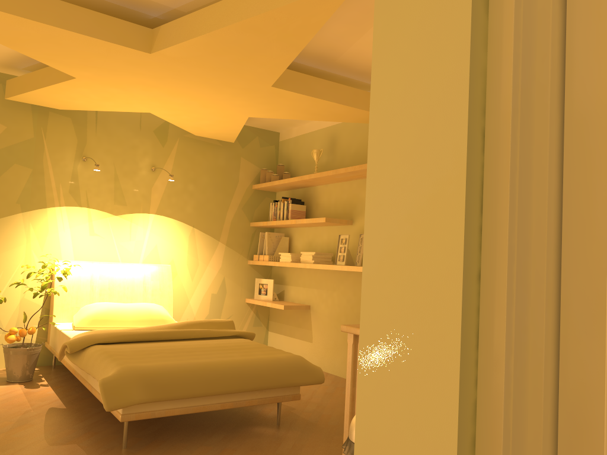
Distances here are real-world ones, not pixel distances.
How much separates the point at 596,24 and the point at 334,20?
83.0 inches

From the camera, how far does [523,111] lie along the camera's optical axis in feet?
3.90

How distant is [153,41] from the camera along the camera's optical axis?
3070 millimetres

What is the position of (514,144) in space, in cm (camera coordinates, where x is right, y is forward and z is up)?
(47, 117, 19)

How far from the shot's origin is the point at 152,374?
8.47 ft

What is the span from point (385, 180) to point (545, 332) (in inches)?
21.1

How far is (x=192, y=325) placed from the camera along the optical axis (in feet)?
12.6

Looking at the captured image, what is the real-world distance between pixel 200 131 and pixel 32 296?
2.03 m

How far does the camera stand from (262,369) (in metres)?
2.92

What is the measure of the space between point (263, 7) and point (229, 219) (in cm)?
314

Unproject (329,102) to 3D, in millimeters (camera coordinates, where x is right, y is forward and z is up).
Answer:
(192, 3816, 910)

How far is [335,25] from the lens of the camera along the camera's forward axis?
3135 mm

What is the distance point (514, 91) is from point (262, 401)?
2309 millimetres

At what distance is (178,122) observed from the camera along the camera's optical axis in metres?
4.64

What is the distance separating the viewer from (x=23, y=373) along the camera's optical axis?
12.6 ft

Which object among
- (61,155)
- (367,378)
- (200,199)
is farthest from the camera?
(200,199)

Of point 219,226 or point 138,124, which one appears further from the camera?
point 219,226

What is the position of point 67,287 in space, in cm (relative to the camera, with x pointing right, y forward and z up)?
(-197, 440, -50)

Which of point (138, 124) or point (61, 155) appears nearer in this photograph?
point (61, 155)

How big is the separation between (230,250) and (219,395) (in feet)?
8.91

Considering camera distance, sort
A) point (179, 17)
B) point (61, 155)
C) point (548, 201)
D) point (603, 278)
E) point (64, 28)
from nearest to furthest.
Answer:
point (603, 278)
point (548, 201)
point (64, 28)
point (179, 17)
point (61, 155)

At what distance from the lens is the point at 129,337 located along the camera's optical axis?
325 cm
